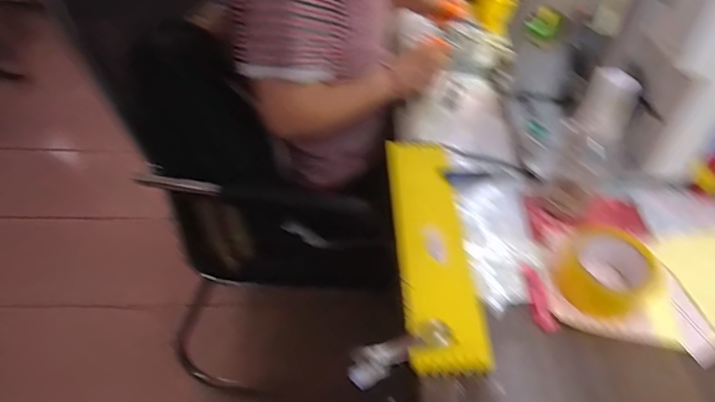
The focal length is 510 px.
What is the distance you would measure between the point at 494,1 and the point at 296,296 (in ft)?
2.64

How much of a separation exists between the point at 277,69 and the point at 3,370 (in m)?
1.08

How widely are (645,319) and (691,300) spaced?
7.8 cm

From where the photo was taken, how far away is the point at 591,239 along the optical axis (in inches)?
23.29

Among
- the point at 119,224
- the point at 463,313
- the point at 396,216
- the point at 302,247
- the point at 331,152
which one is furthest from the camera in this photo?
the point at 119,224

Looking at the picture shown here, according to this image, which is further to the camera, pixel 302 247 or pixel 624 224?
pixel 302 247

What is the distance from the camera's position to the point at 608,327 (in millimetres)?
547

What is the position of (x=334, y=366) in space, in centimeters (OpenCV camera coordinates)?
(-5.0, 39.8, 122.6)

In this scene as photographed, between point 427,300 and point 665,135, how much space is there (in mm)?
415

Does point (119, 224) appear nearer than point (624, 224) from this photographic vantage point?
No

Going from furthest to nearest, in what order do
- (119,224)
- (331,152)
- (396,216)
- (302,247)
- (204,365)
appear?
(119,224), (204,365), (302,247), (331,152), (396,216)

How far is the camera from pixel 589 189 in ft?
2.13

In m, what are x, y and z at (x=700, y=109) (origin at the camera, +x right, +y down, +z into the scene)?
(0.451, -0.120, 0.623)

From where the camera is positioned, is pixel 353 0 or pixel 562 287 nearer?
pixel 562 287

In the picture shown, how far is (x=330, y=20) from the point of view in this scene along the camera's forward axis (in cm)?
73.0

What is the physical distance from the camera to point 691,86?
1.978 feet

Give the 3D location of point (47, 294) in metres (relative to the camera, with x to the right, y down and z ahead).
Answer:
(-1.105, 0.338, 1.944)

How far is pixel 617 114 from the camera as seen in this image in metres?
0.56

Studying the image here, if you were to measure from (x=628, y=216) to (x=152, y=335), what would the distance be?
113.3 cm

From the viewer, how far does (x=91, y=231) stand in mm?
1824

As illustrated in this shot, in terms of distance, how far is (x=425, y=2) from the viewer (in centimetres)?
97.0

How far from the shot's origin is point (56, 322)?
139.2cm

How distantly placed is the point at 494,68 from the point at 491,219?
38.4 centimetres
